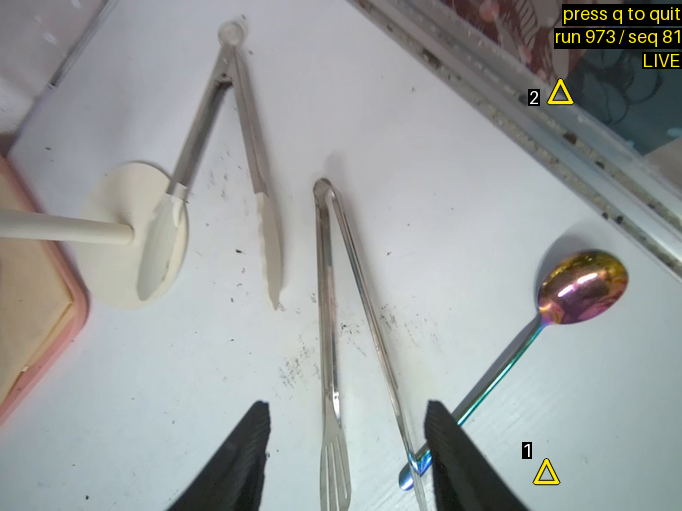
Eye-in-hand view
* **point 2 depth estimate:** 249 mm
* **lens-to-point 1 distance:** 198 mm
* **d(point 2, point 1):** 284 mm
